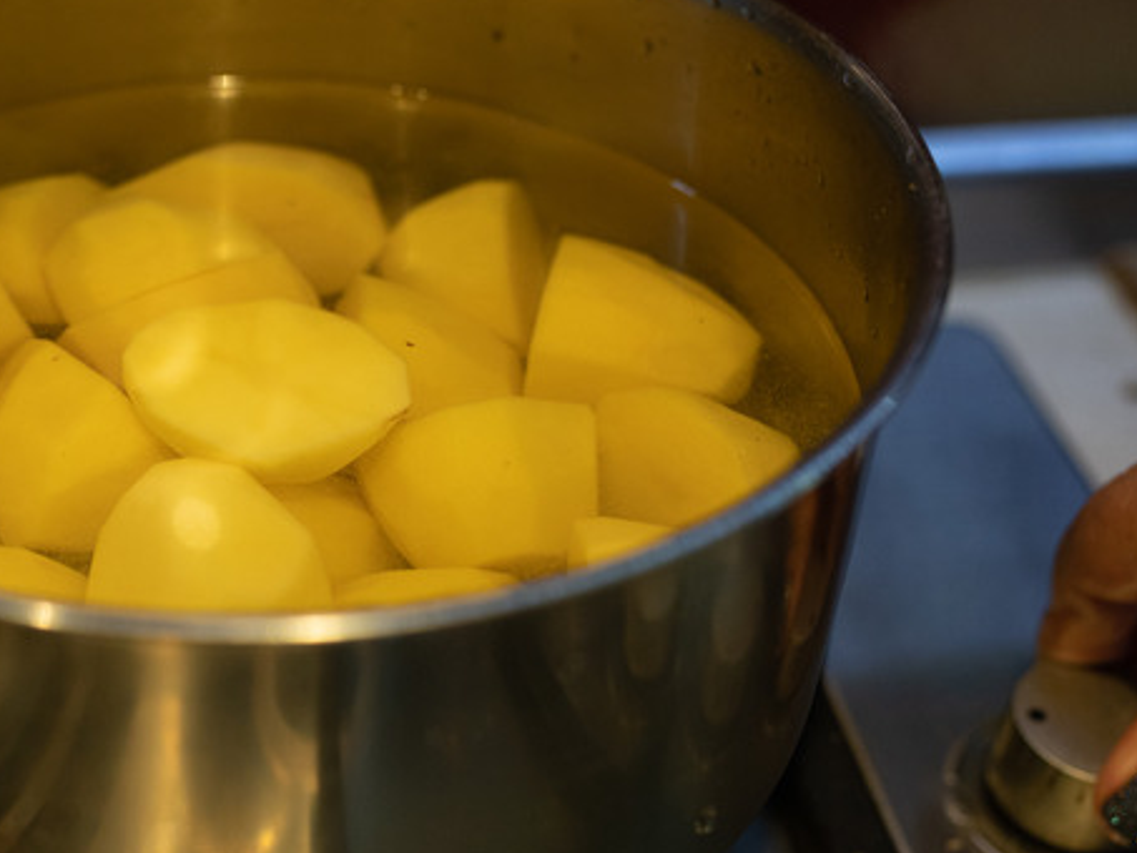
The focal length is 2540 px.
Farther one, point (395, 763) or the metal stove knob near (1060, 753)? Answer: Looks like the metal stove knob near (1060, 753).
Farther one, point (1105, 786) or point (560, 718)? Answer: Looks like point (1105, 786).
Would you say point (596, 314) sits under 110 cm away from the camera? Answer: yes
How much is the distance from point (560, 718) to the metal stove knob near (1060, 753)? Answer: About 13.9 cm apart.
